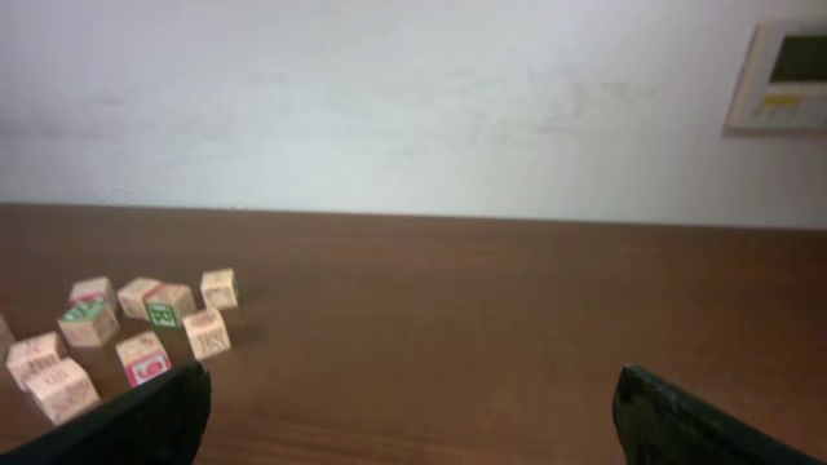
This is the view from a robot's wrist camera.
How big is the gap between the gripper tips and the yellow-faced cube near x=61, y=388 in inches?
Answer:
The fingertips are 14 inches from the yellow-faced cube near x=61, y=388.
